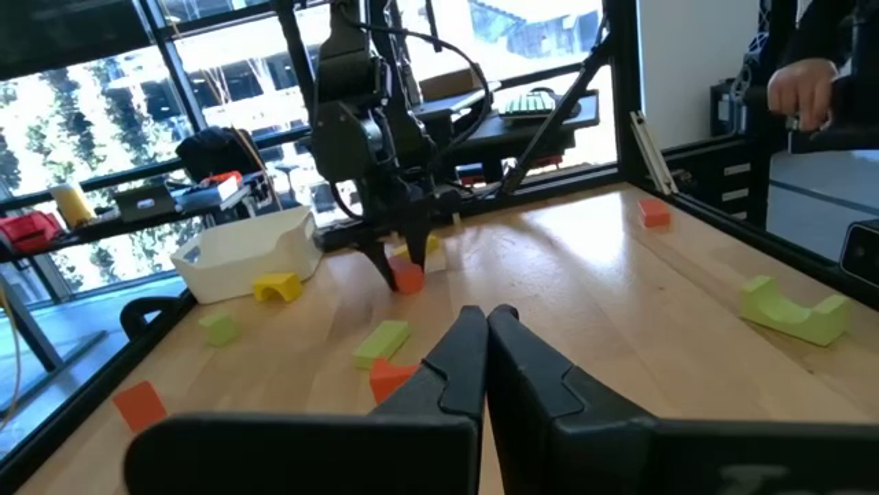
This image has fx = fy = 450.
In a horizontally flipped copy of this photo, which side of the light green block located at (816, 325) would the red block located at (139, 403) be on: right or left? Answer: right
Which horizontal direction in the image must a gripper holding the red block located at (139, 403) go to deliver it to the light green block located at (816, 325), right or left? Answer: right
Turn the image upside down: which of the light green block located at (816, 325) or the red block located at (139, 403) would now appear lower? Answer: the light green block
